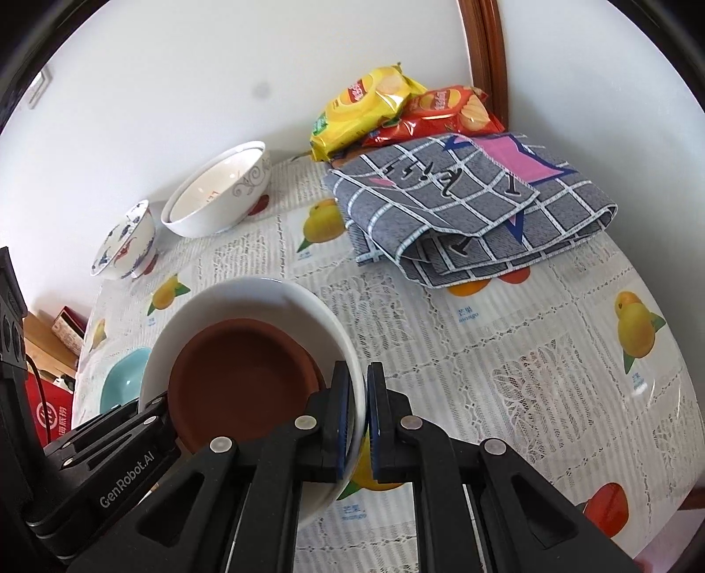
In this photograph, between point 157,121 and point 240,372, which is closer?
point 240,372

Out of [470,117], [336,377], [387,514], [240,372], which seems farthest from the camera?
[470,117]

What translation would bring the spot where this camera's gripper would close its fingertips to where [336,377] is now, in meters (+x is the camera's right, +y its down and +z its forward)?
(-0.009, -0.008, -0.031)

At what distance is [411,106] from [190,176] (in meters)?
0.393

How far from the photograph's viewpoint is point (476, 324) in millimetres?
198

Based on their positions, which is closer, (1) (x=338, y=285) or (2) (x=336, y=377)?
(2) (x=336, y=377)

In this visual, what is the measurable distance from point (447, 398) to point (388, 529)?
104 mm

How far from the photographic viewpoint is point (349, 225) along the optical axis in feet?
0.826

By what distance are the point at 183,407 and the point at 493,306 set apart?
220mm

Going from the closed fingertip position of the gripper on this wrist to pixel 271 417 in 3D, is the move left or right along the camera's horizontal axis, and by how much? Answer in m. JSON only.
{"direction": "left", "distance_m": 0.041}

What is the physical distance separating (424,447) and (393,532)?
133mm

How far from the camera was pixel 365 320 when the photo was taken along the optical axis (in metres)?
0.225

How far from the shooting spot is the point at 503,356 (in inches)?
7.01

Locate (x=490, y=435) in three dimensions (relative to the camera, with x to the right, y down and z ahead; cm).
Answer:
(9.0, 9.2, 15.3)

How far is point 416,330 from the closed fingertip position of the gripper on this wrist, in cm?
9.2

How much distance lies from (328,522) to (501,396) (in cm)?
15.3

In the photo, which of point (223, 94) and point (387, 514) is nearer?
point (387, 514)

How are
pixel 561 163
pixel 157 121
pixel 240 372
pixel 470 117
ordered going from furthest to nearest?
1. pixel 157 121
2. pixel 470 117
3. pixel 561 163
4. pixel 240 372

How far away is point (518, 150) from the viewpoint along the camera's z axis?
9.23 inches

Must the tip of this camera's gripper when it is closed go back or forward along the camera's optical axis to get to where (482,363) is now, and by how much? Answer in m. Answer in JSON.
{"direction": "forward", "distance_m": 0.052}

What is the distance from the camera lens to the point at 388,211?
192mm

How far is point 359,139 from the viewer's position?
347 mm

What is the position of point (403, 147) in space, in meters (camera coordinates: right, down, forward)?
(0.052, -0.173, 0.269)

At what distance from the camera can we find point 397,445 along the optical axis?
0.236 feet

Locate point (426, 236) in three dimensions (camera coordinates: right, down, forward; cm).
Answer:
(5.8, -5.5, 22.2)

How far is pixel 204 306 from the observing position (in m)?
0.132

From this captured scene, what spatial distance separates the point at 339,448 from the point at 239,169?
473mm
